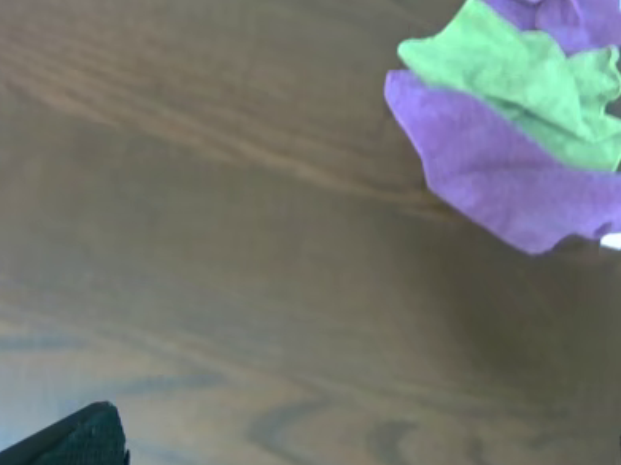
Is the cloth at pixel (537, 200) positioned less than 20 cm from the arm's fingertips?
no
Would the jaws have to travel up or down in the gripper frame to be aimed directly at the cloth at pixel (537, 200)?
down
